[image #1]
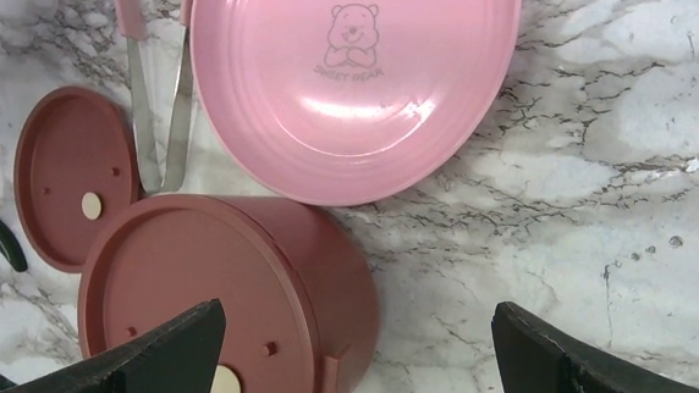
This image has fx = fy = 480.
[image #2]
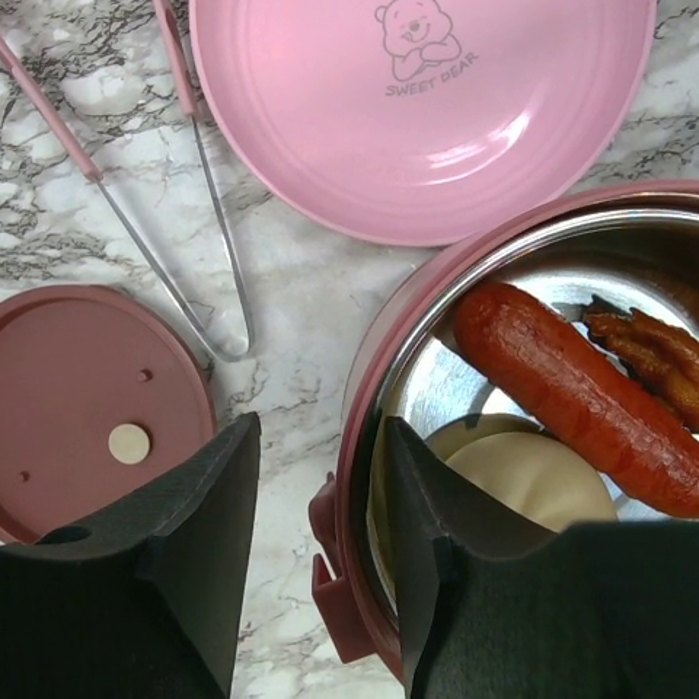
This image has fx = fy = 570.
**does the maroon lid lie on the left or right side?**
left

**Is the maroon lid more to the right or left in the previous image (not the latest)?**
left

